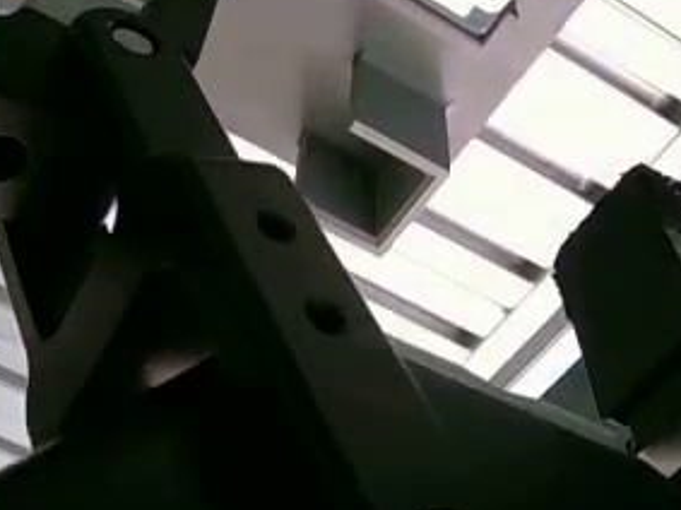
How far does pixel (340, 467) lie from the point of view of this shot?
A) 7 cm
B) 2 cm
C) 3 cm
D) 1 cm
A
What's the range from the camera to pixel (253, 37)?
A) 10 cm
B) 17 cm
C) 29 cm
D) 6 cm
C
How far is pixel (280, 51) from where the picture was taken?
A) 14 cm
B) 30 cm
B
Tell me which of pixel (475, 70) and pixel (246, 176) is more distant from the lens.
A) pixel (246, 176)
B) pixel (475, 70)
B
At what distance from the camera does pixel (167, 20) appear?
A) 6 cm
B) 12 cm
B
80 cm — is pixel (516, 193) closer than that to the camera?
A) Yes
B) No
A
